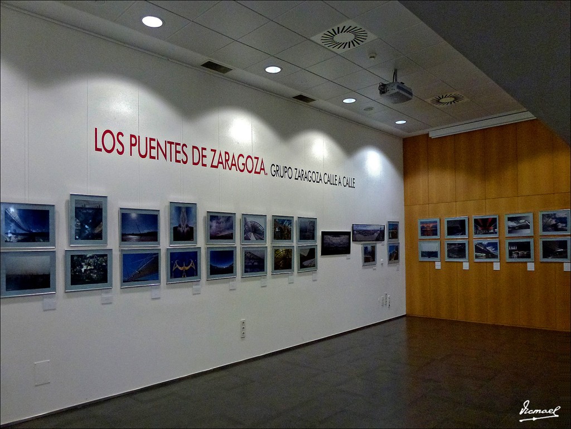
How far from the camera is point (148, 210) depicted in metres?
6.33

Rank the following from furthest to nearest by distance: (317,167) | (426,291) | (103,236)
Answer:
1. (426,291)
2. (317,167)
3. (103,236)

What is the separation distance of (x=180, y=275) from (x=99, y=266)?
1271mm

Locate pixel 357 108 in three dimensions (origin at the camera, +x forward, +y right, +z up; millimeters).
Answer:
(9555, 1610, 2375)

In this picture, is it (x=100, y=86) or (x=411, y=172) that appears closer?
(x=100, y=86)

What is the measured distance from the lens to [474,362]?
7.25 metres

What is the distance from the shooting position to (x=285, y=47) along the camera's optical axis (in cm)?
650

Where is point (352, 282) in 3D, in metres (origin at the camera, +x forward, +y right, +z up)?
(10.08, 1.58, -1.61)

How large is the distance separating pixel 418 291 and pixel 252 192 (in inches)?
250

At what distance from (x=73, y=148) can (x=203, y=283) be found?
9.27 ft

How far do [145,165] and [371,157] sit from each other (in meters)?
6.42

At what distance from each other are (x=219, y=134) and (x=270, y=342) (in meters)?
3.91

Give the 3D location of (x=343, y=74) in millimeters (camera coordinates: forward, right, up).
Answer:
(7551, 1035, 2491)

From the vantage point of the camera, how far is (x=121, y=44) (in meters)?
6.18

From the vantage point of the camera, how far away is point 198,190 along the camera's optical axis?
277 inches

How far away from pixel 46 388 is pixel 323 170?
652 centimetres

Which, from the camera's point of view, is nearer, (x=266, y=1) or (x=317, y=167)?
(x=266, y=1)

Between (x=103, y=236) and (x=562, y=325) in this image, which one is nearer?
(x=103, y=236)

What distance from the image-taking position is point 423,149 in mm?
11883

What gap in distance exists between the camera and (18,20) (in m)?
5.22

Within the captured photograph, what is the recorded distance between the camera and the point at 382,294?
11086 mm

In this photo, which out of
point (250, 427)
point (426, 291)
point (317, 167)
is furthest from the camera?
point (426, 291)

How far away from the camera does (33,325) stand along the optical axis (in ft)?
17.0
